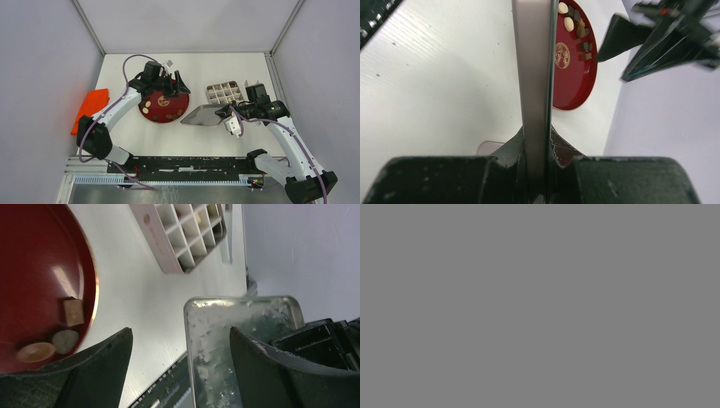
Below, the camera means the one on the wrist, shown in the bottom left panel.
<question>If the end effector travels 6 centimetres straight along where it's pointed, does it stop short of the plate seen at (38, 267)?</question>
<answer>Yes</answer>
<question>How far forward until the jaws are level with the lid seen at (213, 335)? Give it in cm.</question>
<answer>Approx. 4.6 centimetres</answer>
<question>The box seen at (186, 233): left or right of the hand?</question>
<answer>Right</answer>
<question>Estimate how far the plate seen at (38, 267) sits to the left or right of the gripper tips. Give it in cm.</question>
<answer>18.0 centimetres to the left</answer>
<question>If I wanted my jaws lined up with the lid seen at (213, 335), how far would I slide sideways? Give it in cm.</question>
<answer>4.3 centimetres to the right</answer>
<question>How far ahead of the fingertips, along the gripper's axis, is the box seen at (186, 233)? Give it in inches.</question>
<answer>Approx. 10.8 inches</answer>
